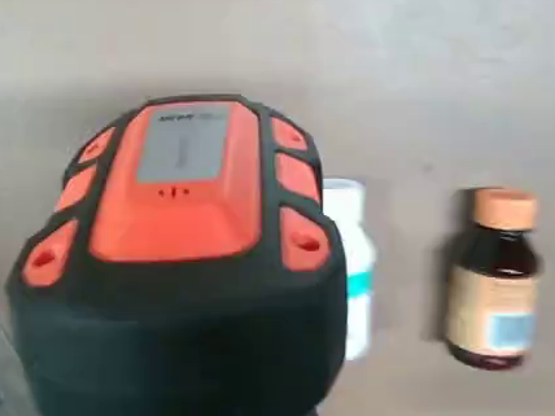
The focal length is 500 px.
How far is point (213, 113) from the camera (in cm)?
12.4
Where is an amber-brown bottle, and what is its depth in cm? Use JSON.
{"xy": [490, 281], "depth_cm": 26.8}
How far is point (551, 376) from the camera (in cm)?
33.0
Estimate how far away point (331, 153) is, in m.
0.289
